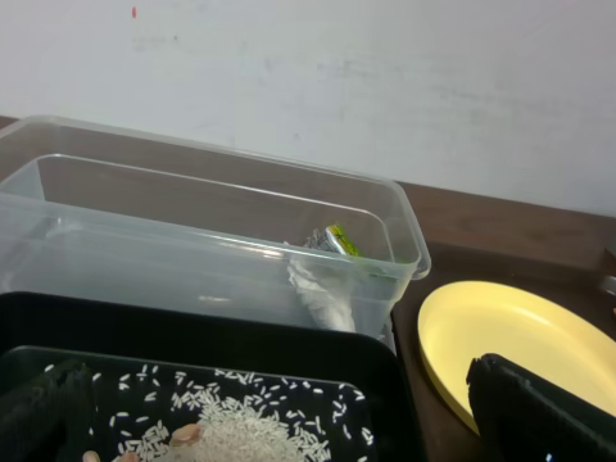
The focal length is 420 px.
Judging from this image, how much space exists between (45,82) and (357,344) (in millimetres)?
538

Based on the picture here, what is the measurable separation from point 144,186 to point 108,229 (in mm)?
131

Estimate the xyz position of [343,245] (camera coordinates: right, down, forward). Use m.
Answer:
(0.027, 0.011, 0.324)

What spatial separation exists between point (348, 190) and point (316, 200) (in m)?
0.030

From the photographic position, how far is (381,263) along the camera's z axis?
0.844 feet

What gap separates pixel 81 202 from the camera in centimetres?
37.3

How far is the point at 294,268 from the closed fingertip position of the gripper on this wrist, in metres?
0.167

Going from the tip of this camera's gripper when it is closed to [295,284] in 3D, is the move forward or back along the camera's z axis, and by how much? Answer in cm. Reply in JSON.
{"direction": "forward", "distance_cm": 17.6}

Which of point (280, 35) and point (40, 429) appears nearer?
point (40, 429)

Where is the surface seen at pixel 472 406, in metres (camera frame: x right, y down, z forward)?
(0.036, 0.038, 0.093)

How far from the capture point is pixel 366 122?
1.909 feet

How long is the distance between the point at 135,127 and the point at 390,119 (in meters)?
0.357

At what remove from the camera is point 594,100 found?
57.9 cm

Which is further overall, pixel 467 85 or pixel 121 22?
pixel 467 85

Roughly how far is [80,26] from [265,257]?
451 mm

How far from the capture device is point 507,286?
0.406 metres

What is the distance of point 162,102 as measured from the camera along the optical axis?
0.556 meters

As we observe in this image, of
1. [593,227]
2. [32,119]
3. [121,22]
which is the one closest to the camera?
[32,119]

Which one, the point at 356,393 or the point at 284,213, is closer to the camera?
the point at 356,393

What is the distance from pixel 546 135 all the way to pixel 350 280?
48.2 centimetres

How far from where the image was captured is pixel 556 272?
1.566 ft

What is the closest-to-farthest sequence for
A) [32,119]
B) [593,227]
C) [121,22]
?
[32,119] < [121,22] < [593,227]

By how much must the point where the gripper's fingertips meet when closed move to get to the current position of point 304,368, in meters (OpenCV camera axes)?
(0.005, 0.062, 0.194)

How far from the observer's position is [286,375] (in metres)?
0.289

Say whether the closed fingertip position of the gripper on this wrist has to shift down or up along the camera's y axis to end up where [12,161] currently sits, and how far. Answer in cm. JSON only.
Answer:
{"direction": "up", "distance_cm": 8.7}

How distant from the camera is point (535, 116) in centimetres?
58.7

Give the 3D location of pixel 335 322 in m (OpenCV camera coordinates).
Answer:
(0.019, 0.064, 0.291)
